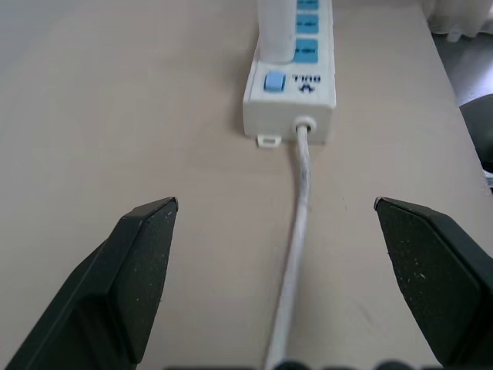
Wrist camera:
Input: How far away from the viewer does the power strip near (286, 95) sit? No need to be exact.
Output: Roughly 7 inches.
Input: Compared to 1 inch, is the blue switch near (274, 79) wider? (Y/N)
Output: N.
